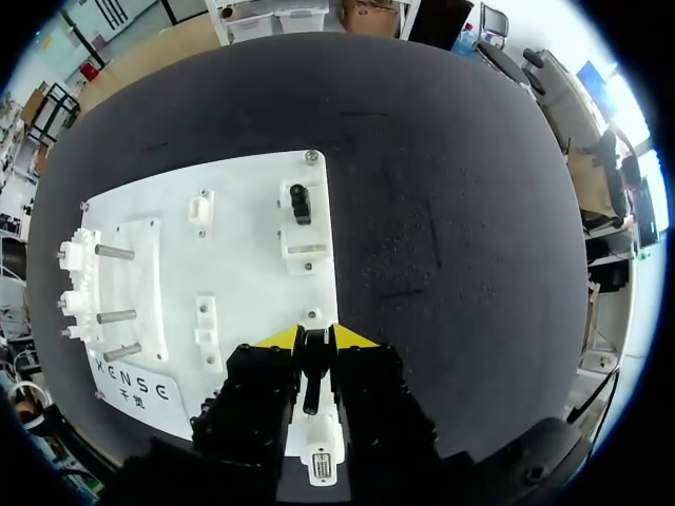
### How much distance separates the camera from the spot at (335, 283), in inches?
approx. 6.1 in

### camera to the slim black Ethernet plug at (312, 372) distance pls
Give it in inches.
approx. 3.5 in

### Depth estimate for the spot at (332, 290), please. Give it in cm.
approx. 14.6 cm

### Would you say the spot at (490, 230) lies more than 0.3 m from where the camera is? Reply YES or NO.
NO

